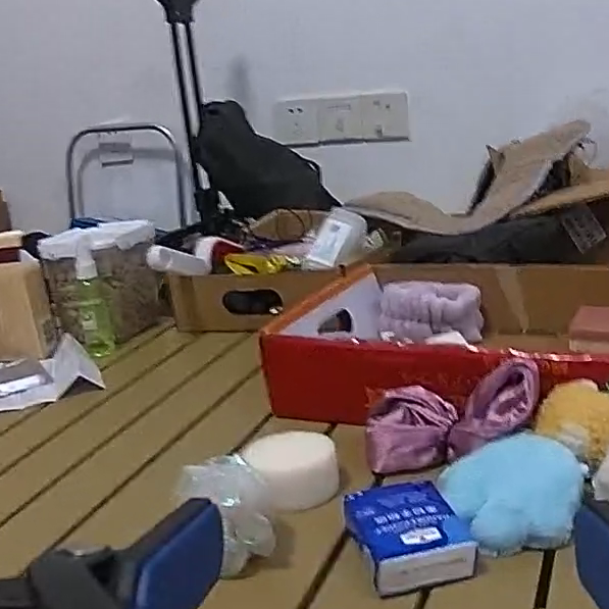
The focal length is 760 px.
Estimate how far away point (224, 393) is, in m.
0.650
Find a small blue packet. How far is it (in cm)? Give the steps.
Location: (411, 538)
Edge pixels: (362, 548), (465, 521)
Apparent size = sqrt((465 - 362)^2 + (548 - 521)^2) = 106 px
True size: about 5.6 cm
Depth = focal length * true size / apparent size = 760 * 5.6 / 106 = 40.2 cm
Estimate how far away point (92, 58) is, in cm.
140.3
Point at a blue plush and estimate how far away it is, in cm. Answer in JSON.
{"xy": [513, 487], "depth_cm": 40.6}
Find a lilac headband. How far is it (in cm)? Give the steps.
Location: (432, 308)
Edge pixels: (380, 310), (482, 312)
Apparent size = sqrt((482 - 380)^2 + (312 - 310)^2) = 102 px
True size: about 9.5 cm
Depth = focal length * true size / apparent size = 760 * 9.5 / 102 = 70.8 cm
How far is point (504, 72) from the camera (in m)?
1.228
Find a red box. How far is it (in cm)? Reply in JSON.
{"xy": [483, 379], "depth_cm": 51.0}
